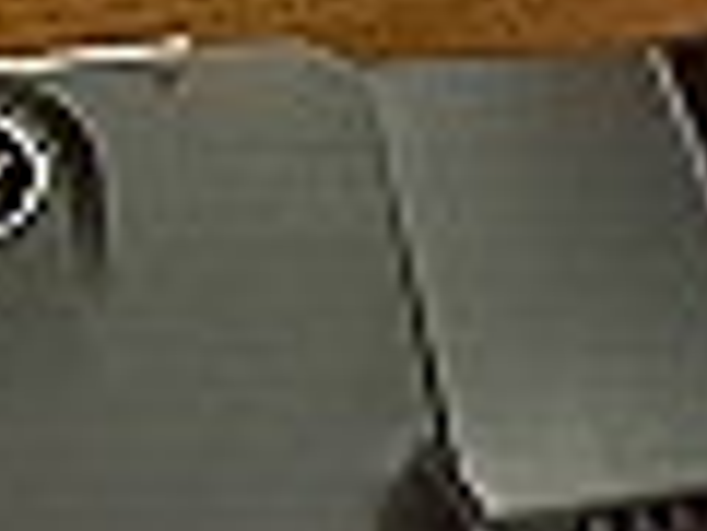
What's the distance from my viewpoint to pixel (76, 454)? 42.2 cm
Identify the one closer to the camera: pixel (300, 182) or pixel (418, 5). pixel (300, 182)
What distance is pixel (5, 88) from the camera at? 47.0 cm
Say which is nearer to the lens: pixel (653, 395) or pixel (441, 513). pixel (441, 513)
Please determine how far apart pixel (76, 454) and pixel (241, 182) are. 13.7 cm
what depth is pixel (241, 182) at 47.3 cm
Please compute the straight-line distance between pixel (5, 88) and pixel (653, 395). 32.6 cm
